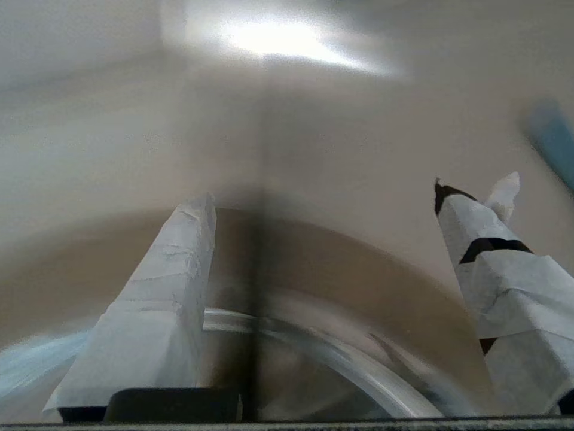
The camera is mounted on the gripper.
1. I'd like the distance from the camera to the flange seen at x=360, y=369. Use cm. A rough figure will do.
It's 15 centimeters away.
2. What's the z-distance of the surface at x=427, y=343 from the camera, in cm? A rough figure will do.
The depth is 15 centimeters.
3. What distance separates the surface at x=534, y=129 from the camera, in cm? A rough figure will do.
Approximately 21 centimeters.
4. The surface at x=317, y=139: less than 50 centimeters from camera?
yes
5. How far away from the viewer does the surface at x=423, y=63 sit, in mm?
About 226 millimeters.
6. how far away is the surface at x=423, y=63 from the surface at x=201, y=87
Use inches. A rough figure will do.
I'd say 5 inches.
